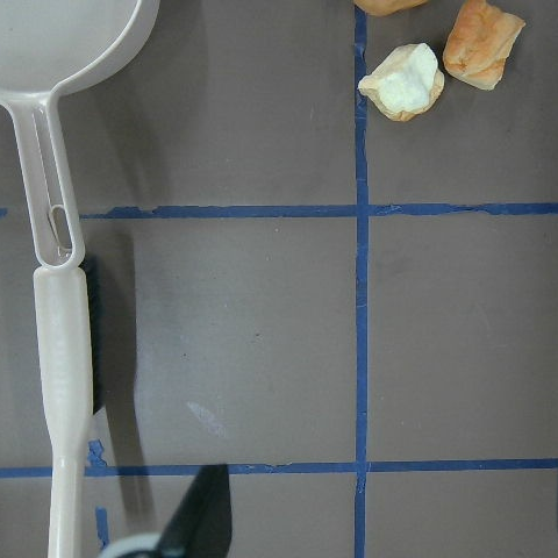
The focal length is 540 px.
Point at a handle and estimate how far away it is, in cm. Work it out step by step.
Location: (62, 310)
Edge pixels: (45, 413), (90, 411)
Size in pixels = √((90 - 45)² + (413 - 411)²) = 45 px
Physical size ≈ 3.4 cm
Distance from the camera = focal length × physical size / size in pixels = 540 × 3.4 / 45 = 40.8 cm
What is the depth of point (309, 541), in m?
0.518
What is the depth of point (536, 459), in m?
0.507
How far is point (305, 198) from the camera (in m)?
0.460
